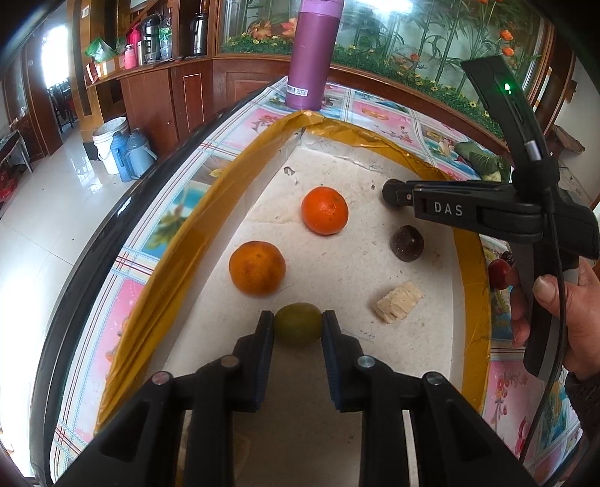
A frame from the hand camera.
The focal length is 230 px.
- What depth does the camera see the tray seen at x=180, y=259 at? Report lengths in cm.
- 10.5 centimetres
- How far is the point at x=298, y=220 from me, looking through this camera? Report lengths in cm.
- 17.5 centimetres
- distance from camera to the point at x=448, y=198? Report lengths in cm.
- 9.5 centimetres
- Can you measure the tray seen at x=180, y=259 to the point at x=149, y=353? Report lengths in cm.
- 5.0 centimetres
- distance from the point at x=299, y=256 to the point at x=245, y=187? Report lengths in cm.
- 6.2 centimetres
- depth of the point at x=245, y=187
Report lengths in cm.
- 15.3 centimetres
